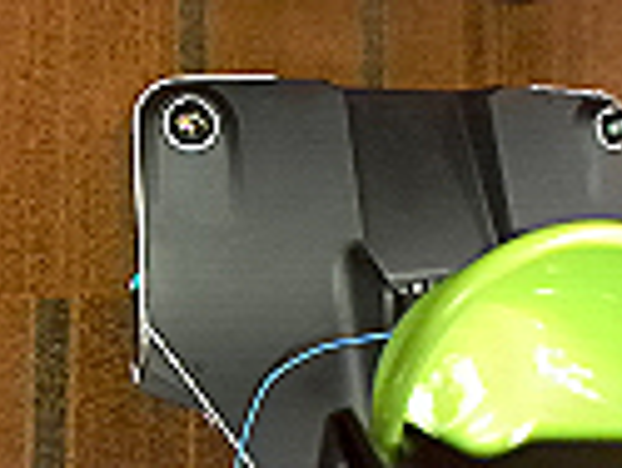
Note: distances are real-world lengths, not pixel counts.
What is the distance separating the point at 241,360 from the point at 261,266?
0.303 ft

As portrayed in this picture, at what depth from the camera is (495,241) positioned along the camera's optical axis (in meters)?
0.569

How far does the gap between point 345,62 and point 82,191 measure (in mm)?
505

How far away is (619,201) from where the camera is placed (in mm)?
622

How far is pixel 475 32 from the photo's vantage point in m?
0.922

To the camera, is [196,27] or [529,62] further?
[529,62]

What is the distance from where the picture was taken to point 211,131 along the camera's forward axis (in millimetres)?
447

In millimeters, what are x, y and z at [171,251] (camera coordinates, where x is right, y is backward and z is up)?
(-134, -426, -17)

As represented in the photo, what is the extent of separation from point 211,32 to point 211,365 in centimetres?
56.7

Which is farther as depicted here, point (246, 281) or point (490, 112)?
point (490, 112)

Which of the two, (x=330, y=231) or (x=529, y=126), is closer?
(x=330, y=231)

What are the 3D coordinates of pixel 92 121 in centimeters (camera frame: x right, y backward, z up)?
(-33.8, -67.7, 17.3)

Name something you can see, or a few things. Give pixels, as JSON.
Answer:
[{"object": "bright green bowl", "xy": [564, 336]}]

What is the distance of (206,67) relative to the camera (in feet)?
2.415

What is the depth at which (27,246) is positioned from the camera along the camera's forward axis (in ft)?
2.114

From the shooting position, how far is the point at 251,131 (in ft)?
1.525

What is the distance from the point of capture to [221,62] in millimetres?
746

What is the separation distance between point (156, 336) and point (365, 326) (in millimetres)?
203
